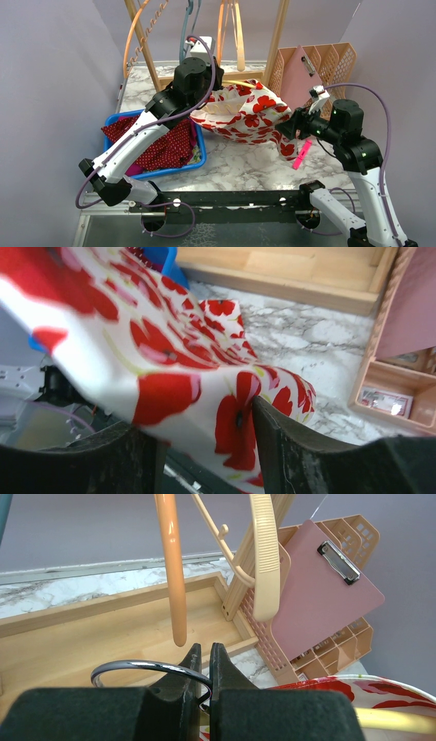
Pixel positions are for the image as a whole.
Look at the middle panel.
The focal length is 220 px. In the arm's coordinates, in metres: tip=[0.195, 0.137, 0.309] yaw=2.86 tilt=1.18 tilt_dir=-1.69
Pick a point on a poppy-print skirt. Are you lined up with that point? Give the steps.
Poppy-print skirt: at (169, 395)
Going straight down, the gripper lands at: (211, 399)
Error right in the picture ~ 0.010 m (measured parallel to the ground, though from here the point appears left of the landing spot)
Error up in the picture ~ -0.007 m
Picture right, in the arm's axes = (cos(yaw), sin(yaw)) = (cos(2.86), sin(2.86)) = (-0.961, 0.278)
Picture up, in the arm's axes = (-sin(yaw), cos(yaw)) = (-0.278, -0.961)
Move = error right * picture right + error up * picture up = 0.010 * (-0.961, 0.278) + (-0.007) * (-0.278, -0.961) = (-0.008, 0.010) m
New position = tip + move = (0.195, 0.137) + (-0.008, 0.010) = (0.187, 0.147) m
Distance to move = sqrt((-0.008)**2 + 0.010**2) = 0.013 m
Lined up (within 0.02 m)? 0.013 < 0.02, so yes
